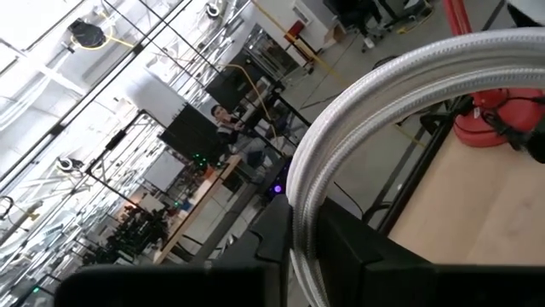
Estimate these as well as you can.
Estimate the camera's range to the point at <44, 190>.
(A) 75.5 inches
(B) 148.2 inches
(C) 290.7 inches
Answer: B
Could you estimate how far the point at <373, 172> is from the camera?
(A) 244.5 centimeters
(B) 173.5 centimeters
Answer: A
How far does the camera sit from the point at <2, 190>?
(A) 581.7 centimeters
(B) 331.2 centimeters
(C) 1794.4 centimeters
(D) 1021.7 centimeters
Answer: B
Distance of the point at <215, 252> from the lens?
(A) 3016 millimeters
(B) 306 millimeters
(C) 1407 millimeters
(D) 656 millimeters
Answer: A
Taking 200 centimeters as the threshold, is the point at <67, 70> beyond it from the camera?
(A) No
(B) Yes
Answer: B
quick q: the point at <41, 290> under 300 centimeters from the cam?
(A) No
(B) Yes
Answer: A
